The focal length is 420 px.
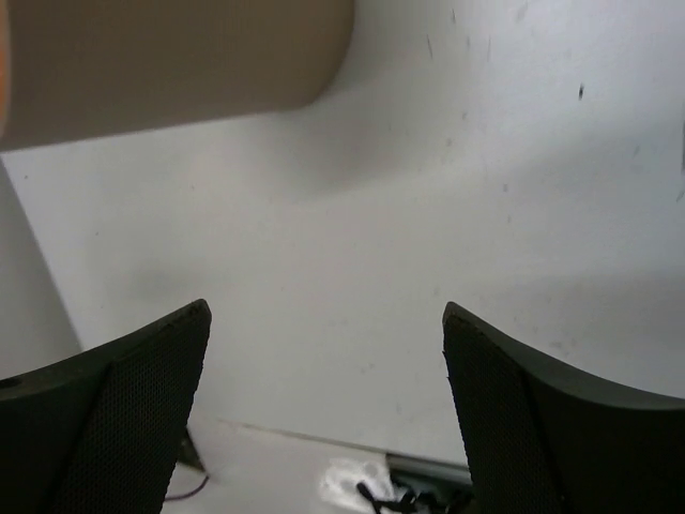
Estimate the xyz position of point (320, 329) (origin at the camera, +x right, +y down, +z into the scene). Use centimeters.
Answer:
(-2.5, 7.3, 46.5)

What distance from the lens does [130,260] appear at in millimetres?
663

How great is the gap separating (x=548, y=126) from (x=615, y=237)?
86 millimetres

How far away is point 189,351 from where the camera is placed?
0.13m

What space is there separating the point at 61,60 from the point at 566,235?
306 millimetres

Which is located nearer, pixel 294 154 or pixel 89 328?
pixel 294 154

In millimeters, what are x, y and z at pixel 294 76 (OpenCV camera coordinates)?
(-35, -138, 307)

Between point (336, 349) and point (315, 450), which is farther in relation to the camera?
point (315, 450)

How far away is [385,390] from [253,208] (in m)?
0.24

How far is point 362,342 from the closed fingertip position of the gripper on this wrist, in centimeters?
29.5

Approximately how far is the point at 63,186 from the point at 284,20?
2.098 ft

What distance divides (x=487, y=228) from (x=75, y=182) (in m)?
0.67

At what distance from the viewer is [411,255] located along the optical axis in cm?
37.0

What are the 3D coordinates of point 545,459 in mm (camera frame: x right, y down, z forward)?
(35, 34, 72)

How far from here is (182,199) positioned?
0.53 m

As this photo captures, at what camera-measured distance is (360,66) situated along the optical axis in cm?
34.1

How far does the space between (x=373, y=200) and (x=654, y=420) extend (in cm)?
33.6

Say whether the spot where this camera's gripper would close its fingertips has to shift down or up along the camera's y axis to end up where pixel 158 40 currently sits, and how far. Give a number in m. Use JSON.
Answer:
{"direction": "up", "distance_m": 0.118}

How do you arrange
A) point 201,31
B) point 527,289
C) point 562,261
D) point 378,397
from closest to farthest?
point 201,31 → point 562,261 → point 527,289 → point 378,397

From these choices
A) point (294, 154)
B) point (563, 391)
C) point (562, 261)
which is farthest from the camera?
point (294, 154)

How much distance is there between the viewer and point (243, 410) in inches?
24.12

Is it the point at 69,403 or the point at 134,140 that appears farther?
the point at 134,140

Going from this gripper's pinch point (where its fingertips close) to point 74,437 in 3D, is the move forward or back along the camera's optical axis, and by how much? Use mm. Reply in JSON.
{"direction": "back", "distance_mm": 74}

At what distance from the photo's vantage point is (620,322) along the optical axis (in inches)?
11.50

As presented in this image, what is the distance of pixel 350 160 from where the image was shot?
0.38 m

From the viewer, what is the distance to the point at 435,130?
32.4cm

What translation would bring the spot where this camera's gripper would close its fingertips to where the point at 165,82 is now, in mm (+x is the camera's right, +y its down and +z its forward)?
(-83, -107, 59)
